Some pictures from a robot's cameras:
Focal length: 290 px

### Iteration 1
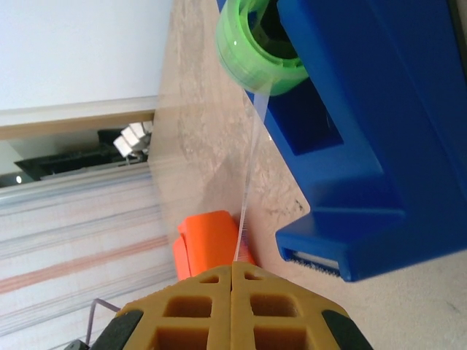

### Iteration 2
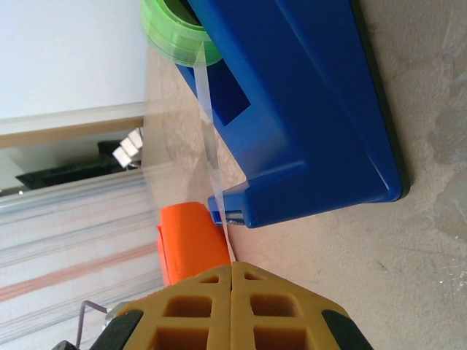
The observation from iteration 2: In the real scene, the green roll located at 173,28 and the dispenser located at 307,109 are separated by 0.056 metres, point to point.
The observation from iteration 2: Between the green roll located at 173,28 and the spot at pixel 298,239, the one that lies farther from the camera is the spot at pixel 298,239.
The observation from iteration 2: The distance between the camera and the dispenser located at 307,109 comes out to 0.100 metres.
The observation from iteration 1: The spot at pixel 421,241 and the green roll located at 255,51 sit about 0.082 metres from each other.
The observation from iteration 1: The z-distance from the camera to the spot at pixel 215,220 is 0.286 metres.
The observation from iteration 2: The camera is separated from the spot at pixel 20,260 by 0.798 metres.
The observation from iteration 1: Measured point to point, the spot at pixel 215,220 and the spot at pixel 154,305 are 0.221 metres apart.
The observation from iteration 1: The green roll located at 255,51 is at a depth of 0.095 metres.
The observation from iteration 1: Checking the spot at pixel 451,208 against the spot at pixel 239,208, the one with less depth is the spot at pixel 451,208.
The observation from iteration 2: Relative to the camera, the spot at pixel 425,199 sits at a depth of 0.109 metres.
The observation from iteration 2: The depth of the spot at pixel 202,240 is 0.292 metres.
